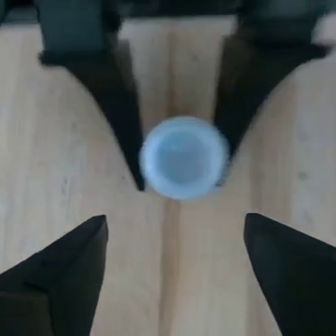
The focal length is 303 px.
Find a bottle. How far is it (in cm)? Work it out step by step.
Position in the image: (185, 156)
Opposite edges: (143, 145), (225, 169)
Size in the image = √((225 − 143)² + (169 − 145)²) = 85 px
Real size ≈ 3.3 cm
Depth = focal length × real size ÷ size in the image = 303 × 3.3 ÷ 85 = 11.8 cm
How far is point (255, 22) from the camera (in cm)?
11.1
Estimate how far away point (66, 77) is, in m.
0.189
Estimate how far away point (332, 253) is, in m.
0.073
